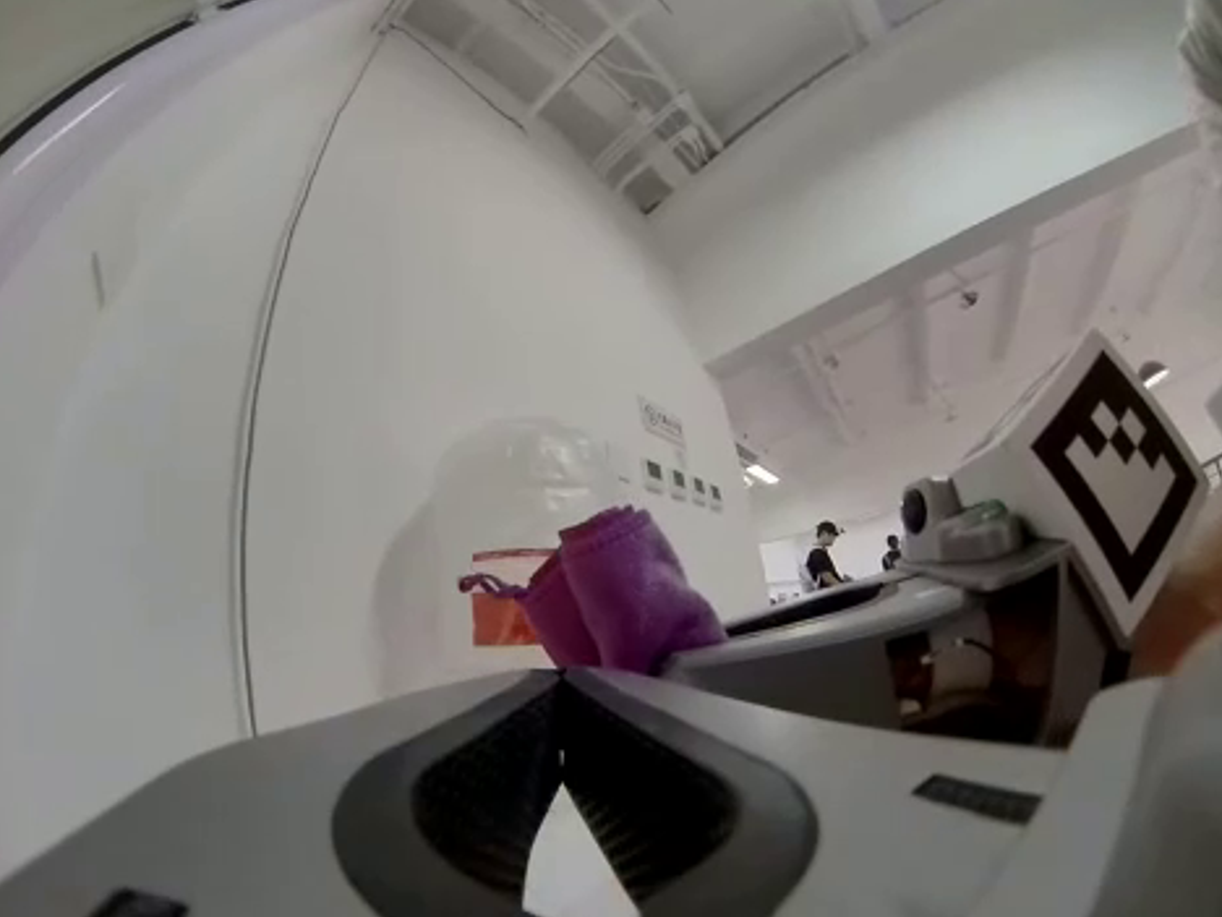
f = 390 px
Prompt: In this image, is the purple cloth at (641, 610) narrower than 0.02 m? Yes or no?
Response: no

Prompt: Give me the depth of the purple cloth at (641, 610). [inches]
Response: 5.1

